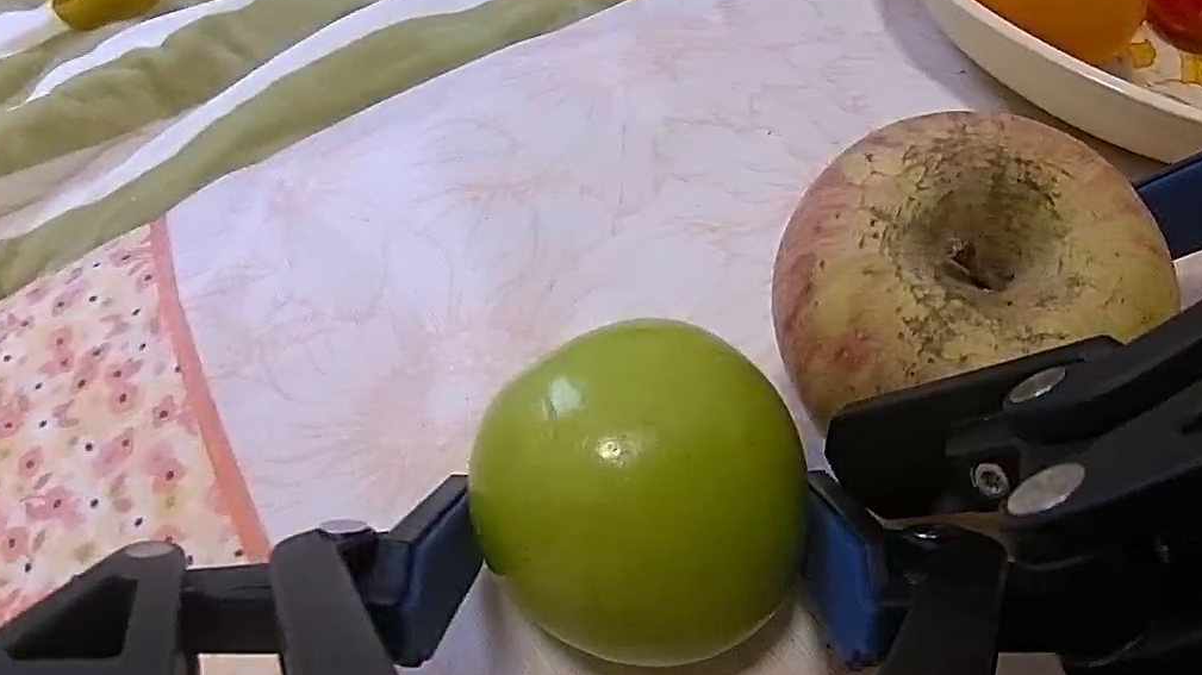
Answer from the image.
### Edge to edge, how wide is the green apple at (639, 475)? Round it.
5 cm.

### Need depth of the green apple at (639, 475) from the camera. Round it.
12 cm.

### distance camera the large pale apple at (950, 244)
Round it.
13 cm.

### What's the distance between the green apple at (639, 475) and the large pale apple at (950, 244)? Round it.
6 cm.

